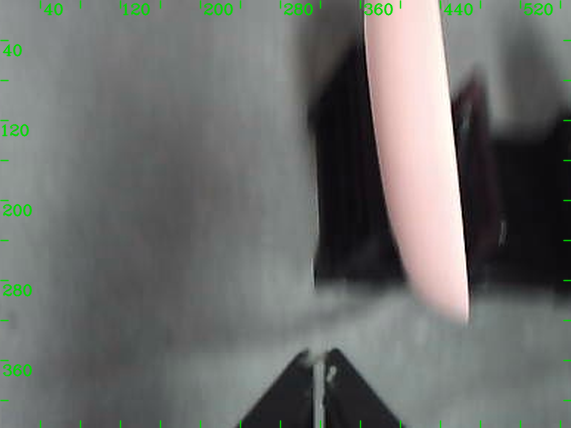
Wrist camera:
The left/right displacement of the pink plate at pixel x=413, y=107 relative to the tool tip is 3.4 centimetres right.
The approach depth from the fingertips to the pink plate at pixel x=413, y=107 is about 14.1 centimetres.
